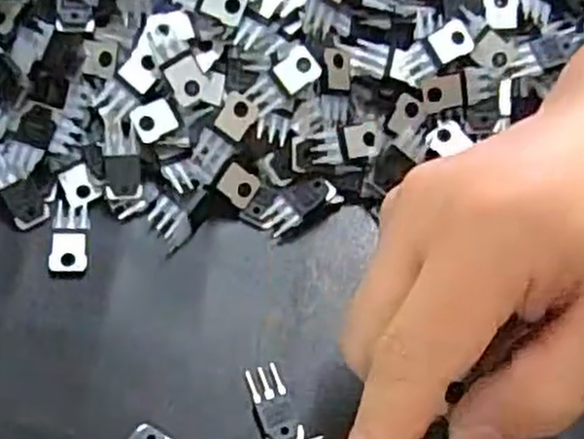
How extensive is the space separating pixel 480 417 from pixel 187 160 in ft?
0.608

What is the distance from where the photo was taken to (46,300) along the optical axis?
1.073 feet

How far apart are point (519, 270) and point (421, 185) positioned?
3.7 centimetres

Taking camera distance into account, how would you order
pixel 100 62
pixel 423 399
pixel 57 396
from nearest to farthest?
pixel 423 399 < pixel 57 396 < pixel 100 62

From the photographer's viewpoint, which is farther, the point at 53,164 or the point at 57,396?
the point at 53,164

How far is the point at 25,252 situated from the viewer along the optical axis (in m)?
0.335

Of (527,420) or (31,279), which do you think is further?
(31,279)

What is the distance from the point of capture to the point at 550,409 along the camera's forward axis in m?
0.205

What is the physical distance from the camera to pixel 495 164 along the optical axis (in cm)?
21.0

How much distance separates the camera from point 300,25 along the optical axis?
357mm

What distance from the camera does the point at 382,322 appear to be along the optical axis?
0.212 meters

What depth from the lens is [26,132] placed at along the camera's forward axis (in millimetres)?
339

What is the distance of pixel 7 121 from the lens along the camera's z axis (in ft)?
1.139

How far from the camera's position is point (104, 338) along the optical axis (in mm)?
322

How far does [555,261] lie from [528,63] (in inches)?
7.42

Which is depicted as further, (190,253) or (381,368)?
(190,253)

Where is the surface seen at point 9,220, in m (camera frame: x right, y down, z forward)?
(-0.126, 0.001, 0.340)

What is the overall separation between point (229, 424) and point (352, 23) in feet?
0.619

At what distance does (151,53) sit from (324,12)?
0.079m

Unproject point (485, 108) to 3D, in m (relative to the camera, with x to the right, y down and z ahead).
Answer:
(0.087, -0.049, 0.358)

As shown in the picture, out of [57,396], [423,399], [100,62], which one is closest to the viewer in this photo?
[423,399]

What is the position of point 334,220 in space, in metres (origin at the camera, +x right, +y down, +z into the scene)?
(0.020, 0.001, 0.357)

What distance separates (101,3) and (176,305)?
13.5cm
